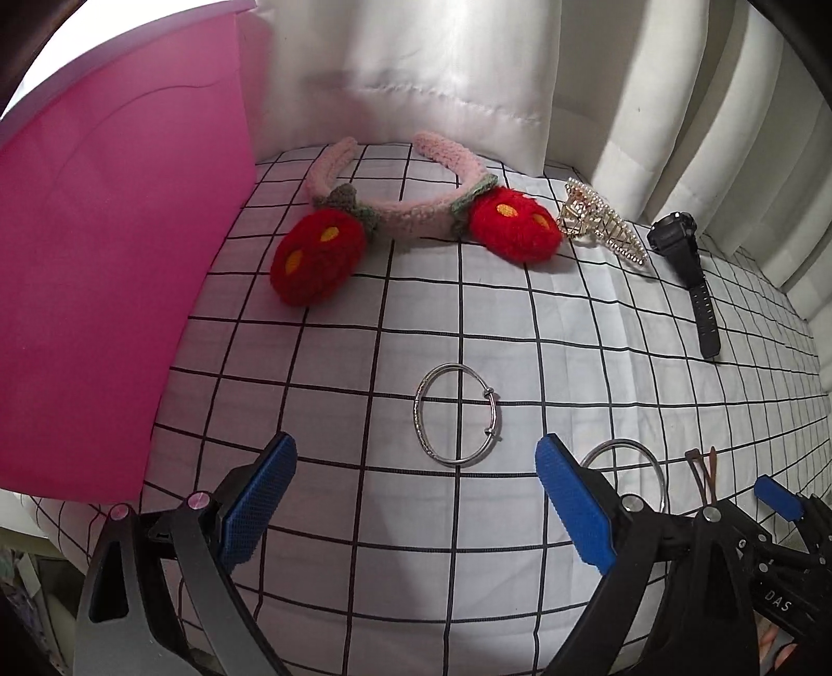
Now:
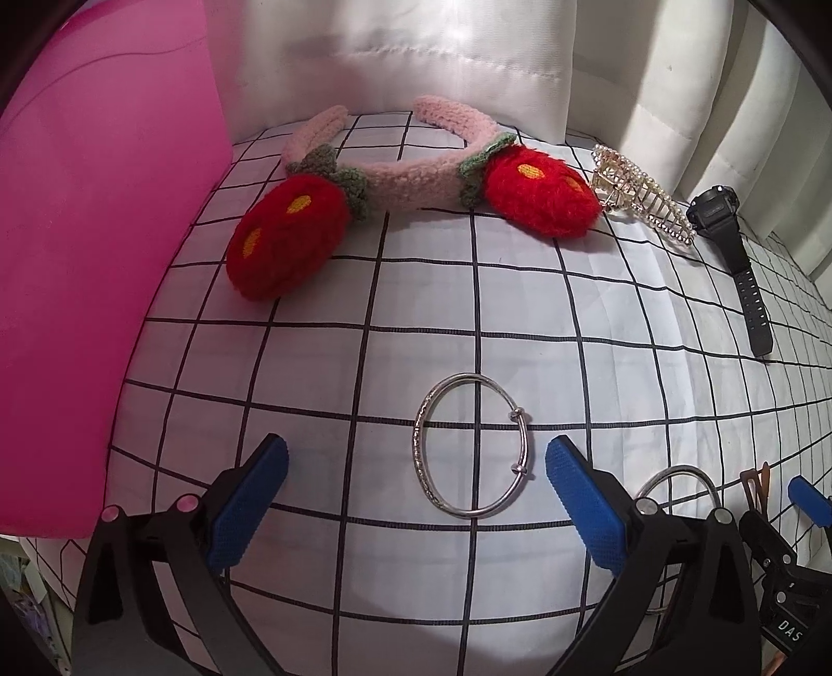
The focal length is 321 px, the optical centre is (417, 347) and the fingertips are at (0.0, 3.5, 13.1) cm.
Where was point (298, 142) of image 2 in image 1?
[318, 173]
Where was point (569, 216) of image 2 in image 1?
[534, 246]
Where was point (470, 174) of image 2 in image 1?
[459, 212]
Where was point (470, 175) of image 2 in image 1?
[459, 213]
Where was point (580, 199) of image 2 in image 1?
[544, 233]
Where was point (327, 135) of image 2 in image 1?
[341, 166]
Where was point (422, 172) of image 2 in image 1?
[422, 210]
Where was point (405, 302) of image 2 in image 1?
[407, 311]
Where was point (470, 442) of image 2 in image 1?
[454, 411]
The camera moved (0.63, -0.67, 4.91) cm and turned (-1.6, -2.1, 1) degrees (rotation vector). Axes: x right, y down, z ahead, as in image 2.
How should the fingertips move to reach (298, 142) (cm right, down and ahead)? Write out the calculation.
Match in image 1: (318, 173)
Lens distortion: too large to triangulate
Depth by eye ≈ 17.0 cm
Right of the camera ≈ -7.9 cm
Down from the camera ≈ -13.7 cm
From the fingertips = (right, down, depth) - fingertips = (-7.9, -13.7, 17.0) - (0.0, 3.5, 13.1) = (-7.9, -17.2, 3.9) cm
Between the fingers? no
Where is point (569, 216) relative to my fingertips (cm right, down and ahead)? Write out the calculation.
Match in image 1: (534, 246)
Lens distortion: too large to triangulate
Depth by eye ≈ 13.8 cm
Right of the camera ≈ 7.6 cm
Down from the camera ≈ -6.6 cm
From the fingertips = (right, down, depth) - fingertips = (7.6, -6.6, 13.8) - (0.0, 3.5, 13.1) = (7.6, -10.1, 0.7) cm
Between the fingers? no
